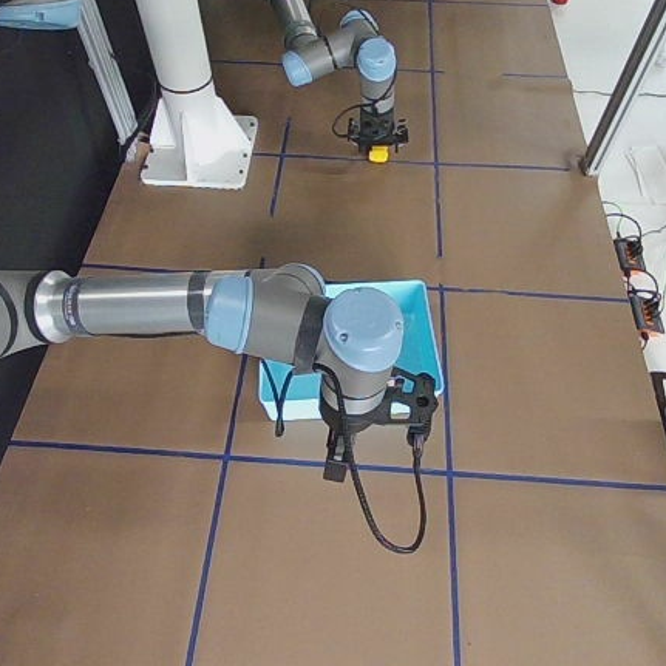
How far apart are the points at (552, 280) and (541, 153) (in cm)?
42.0
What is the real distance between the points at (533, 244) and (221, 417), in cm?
79.2
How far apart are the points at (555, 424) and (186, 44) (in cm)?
105.8
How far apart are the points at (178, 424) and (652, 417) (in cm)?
88.6
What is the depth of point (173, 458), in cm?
102.4
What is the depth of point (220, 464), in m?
1.01
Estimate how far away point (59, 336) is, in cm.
73.7
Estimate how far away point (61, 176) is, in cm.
134.8
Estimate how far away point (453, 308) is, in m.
1.21
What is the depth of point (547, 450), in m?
1.03
